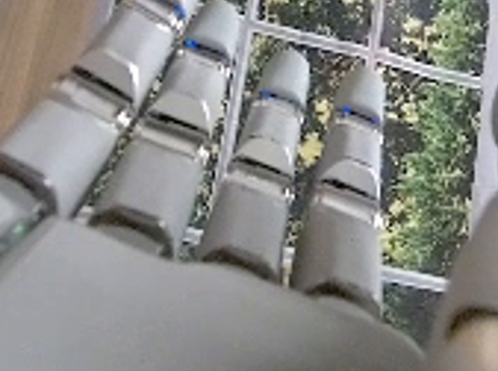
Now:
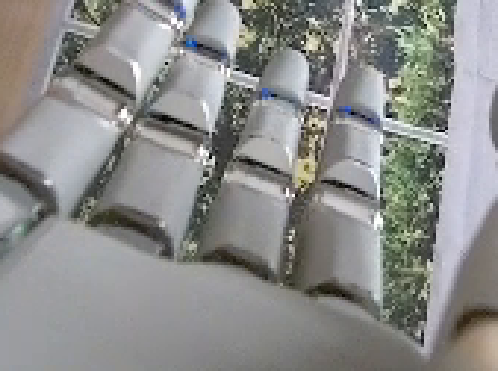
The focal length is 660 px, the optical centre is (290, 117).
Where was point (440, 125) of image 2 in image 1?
[475, 69]
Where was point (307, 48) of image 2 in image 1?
[345, 0]
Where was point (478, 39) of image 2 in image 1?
out of view
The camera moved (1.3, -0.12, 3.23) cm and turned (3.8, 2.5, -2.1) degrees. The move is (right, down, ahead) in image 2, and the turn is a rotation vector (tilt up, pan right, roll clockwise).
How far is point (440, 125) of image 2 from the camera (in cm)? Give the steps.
Same point in image 1: (475, 69)
Lens distortion: small
Corrected for the turn = (475, 69) rotated by (-3.8, -2.5, 2.1) degrees = (445, 119)
Shift in y = 119 - 125 = -6 px, too small to triangulate
Estimated depth ≈ 68.3 cm
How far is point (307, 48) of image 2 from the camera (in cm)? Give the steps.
Same point in image 1: (345, 0)
Lens distortion: small, but non-square pixels can throw off triangulation
Estimated depth ≈ 65.9 cm
